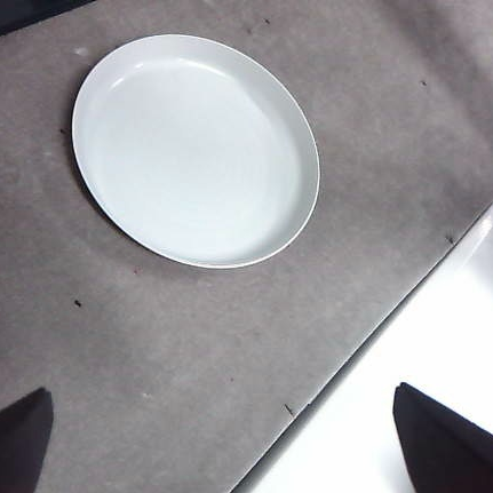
The white plate at column 197, row 153 lies roughly 29.6 cm from the fingertips.
